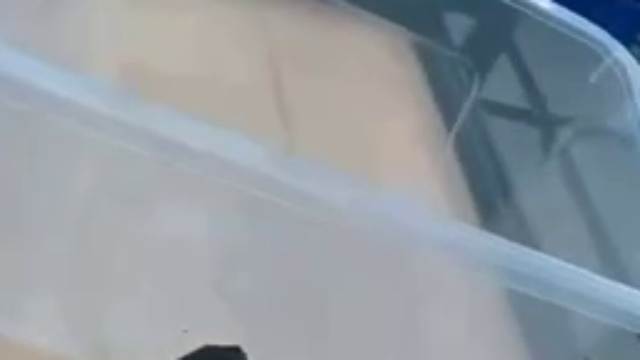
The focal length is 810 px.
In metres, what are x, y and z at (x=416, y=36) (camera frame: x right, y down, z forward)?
(0.047, -0.068, 0.386)

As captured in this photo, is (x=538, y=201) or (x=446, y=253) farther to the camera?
(x=538, y=201)

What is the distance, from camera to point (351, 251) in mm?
254

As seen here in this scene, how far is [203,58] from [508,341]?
27.9cm

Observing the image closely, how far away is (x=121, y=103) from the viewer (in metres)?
0.223

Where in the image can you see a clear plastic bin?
[293,148]

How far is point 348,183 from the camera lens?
0.235 meters

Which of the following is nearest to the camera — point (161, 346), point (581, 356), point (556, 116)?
point (581, 356)

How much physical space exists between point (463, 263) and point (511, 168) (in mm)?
197

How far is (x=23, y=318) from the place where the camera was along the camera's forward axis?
1.046ft

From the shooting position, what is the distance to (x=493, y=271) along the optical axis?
9.45 inches

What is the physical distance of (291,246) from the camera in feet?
0.844

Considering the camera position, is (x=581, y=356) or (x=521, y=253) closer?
(x=521, y=253)

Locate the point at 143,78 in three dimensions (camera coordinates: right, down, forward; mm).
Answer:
(-90, -53, 456)

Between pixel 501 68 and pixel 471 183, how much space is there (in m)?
0.103

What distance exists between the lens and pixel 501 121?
0.406m

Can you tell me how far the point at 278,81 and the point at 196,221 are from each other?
255 mm

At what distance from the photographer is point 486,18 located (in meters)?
0.371
